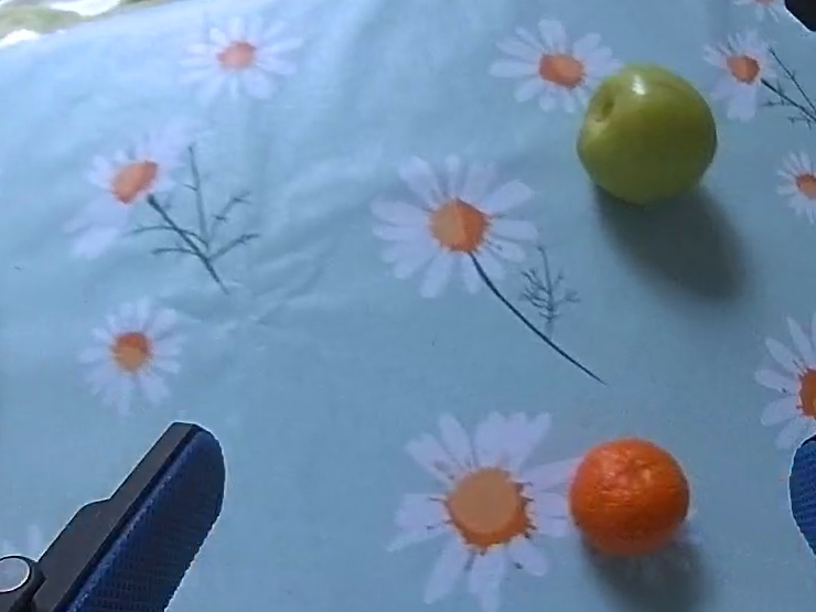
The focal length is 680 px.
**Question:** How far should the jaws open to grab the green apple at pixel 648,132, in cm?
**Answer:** 5.2 centimeters

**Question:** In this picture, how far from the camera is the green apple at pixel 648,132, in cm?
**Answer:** 23.8 centimeters

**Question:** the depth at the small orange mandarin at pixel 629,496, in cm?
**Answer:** 18.2 centimeters

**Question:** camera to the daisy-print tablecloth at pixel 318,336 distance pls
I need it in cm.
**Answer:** 22.4 centimeters

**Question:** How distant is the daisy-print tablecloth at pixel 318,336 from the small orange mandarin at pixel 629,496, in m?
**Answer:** 0.115 meters

